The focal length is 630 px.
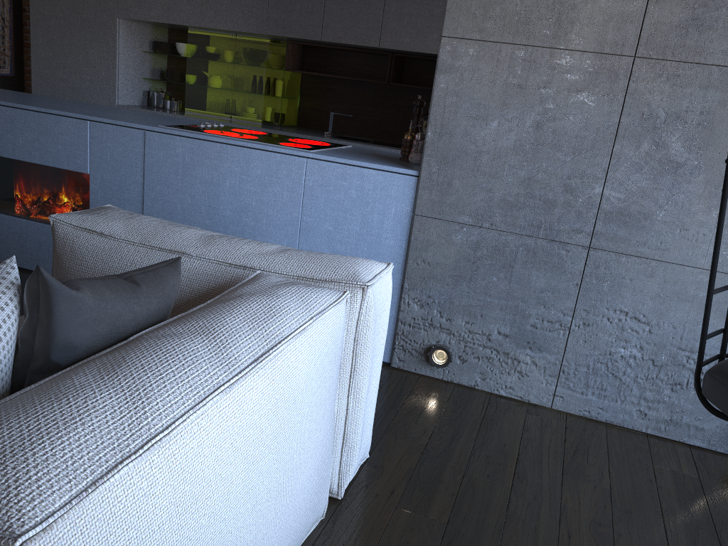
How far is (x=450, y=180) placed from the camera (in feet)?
7.97

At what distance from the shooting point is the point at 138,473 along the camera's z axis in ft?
2.72

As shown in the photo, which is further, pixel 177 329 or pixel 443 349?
pixel 443 349

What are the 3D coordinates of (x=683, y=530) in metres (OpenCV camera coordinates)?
(0.95, 0.75, 1.87)

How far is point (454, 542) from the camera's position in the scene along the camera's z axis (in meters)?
1.69

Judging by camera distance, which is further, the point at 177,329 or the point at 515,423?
the point at 515,423

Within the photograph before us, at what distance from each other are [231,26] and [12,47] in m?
2.87

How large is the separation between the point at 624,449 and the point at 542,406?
353 mm

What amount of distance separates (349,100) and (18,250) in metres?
3.20

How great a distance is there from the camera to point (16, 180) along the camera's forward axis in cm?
316

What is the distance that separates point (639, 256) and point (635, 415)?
2.04 ft

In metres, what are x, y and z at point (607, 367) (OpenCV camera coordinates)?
(0.93, 0.35, 2.41)

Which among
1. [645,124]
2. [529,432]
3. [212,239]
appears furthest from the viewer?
[529,432]

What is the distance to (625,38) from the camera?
213cm

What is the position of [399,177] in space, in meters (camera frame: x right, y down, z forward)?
(0.14, -0.40, 2.50)

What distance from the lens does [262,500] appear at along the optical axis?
114 centimetres

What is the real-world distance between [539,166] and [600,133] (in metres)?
0.23

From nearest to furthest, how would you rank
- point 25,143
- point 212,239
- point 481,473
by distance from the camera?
1. point 212,239
2. point 481,473
3. point 25,143

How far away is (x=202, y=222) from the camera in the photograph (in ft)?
9.34

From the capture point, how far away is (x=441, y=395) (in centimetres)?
251

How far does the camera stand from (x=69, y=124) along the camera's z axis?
2.96m

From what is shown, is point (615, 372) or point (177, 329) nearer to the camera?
point (177, 329)

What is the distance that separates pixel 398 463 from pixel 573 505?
55cm
